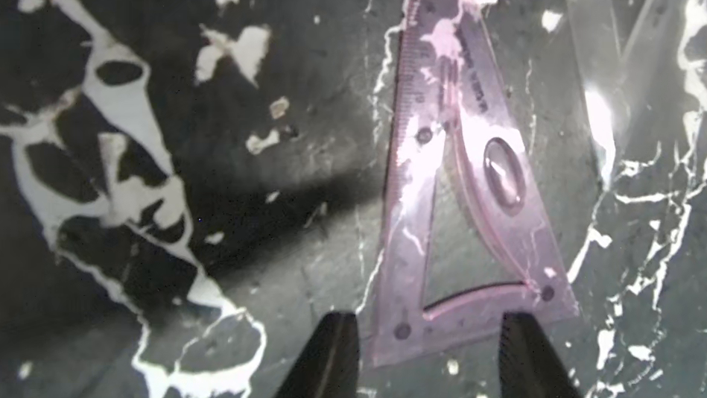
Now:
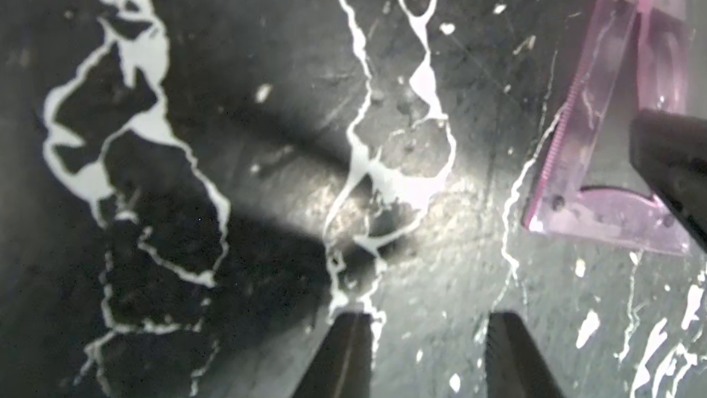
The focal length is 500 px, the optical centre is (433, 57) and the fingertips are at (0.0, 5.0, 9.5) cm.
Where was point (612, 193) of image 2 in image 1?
[468, 297]
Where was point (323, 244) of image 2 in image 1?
out of view
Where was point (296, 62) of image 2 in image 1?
[50, 333]
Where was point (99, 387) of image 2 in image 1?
out of view
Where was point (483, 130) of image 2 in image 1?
[294, 301]
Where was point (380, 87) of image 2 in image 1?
[155, 315]
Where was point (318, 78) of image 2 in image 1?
[80, 336]
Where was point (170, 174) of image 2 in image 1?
out of view
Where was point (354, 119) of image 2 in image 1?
[137, 351]
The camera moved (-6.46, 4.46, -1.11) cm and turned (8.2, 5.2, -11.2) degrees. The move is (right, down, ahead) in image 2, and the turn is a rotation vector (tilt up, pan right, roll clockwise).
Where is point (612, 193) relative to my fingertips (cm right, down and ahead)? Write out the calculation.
In image 1: (468, 297)
Lens distortion: small
Without the rotation = (468, 297) rotated by (-8.2, -5.2, 11.2) degrees = (365, 390)
Shift in x = 365 - 612 = -247 px
Pixels from centre = 365 - 433 = -68 px
Depth = (focal length × move right - pixels from centre × move ahead) / shift = (500 × (-6.46) - (-68) × (-1.11)) / (-247) = (-3230 - 75.48) / (-247) = -3305.48 / (-247) = 13.4 cm
Right of the camera ≈ 4.8 cm
Down from the camera ≈ 3.4 cm
Offset = (right, down, depth) - fingertips = (4.8, 3.4, 13.4) - (0.0, 5.0, 9.5) = (4.8, -1.6, 3.9) cm
If I closed now, would that point be between the fingertips? no
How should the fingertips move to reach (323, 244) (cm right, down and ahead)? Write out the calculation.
In image 1: out of view, so can't triangulate
Depth by eye ≈ 10.0 cm
Right of the camera ≈ -2.2 cm
Down from the camera ≈ 3.5 cm
Offset = (right, down, depth) - fingertips = (-2.2, 3.5, 10.0) - (0.0, 5.0, 9.5) = (-2.2, -1.5, 0.5) cm
If I closed now, would that point be between the fingertips? maybe
